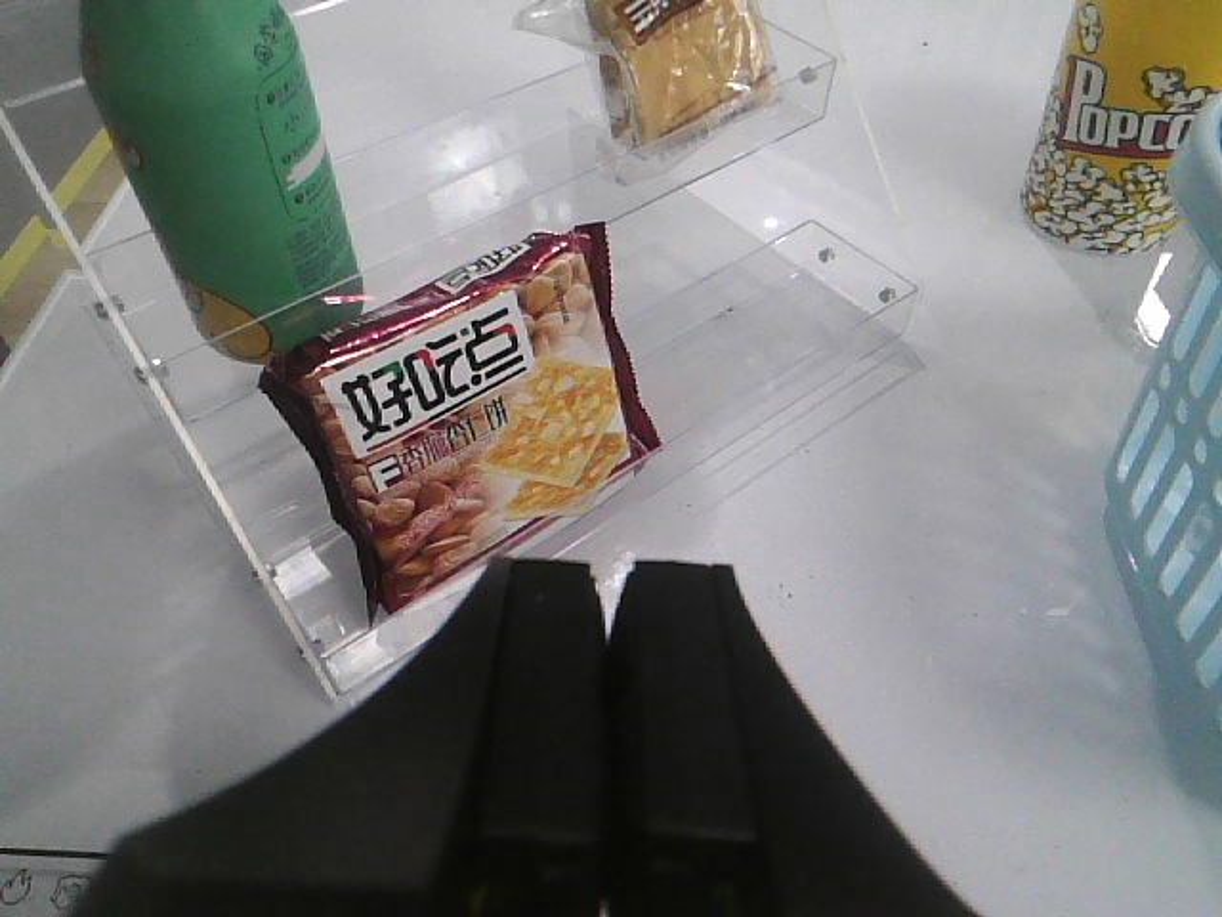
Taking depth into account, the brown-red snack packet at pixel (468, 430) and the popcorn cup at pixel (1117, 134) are fifteen inches apart.
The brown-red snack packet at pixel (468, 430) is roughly five inches across.
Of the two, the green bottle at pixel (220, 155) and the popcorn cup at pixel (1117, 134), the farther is the popcorn cup.
